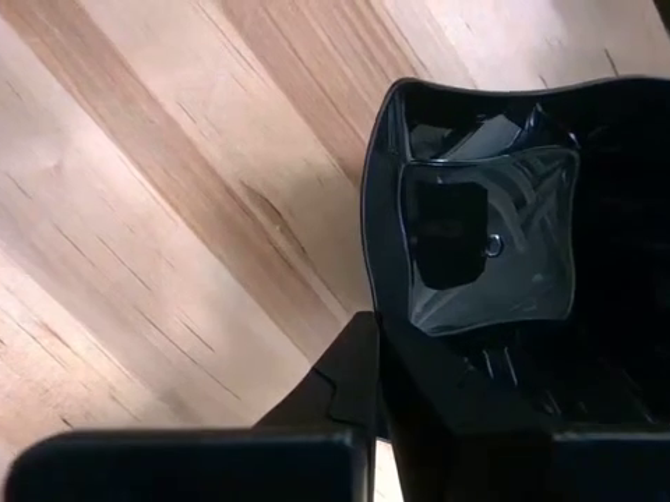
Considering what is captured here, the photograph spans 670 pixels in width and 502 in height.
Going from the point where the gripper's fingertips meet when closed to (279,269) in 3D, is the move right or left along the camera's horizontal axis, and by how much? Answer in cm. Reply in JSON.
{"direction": "left", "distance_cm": 2.7}

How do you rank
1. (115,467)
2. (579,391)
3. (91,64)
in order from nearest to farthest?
(115,467)
(91,64)
(579,391)

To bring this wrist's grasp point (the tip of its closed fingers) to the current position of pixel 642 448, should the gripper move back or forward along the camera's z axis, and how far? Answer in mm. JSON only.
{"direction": "back", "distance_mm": 74}

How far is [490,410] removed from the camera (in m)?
0.061

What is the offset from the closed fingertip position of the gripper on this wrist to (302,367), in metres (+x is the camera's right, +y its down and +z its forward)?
(-0.021, 0.018, 0.031)

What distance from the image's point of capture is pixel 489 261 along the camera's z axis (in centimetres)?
13.6

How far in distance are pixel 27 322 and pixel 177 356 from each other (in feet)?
0.142

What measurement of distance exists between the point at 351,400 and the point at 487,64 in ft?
0.332

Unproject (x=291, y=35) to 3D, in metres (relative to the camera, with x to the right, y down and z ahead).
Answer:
(-0.011, -0.055, 0.116)

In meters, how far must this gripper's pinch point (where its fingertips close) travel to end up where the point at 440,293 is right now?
0.034

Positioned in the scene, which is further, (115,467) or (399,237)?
(399,237)

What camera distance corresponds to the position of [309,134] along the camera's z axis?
4.84 inches

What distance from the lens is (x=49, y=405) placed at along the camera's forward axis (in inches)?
5.37

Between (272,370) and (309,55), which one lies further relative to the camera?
(272,370)

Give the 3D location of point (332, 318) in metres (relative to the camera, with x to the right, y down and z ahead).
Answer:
(-0.001, 0.020, 0.138)

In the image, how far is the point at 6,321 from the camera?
12.9 centimetres

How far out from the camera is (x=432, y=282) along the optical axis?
134mm

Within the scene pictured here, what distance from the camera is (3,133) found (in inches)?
4.52

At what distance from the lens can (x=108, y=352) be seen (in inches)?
5.28

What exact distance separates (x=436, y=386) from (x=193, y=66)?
0.097m

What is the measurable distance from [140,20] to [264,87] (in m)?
0.034

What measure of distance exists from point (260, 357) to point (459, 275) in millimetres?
65

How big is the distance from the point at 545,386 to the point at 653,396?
3.1 cm

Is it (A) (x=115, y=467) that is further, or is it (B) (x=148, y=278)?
(B) (x=148, y=278)

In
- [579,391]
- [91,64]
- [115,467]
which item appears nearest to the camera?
[115,467]

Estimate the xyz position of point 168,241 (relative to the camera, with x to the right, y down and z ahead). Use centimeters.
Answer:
(-4.7, -0.3, 12.7)

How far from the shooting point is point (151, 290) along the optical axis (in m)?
0.131
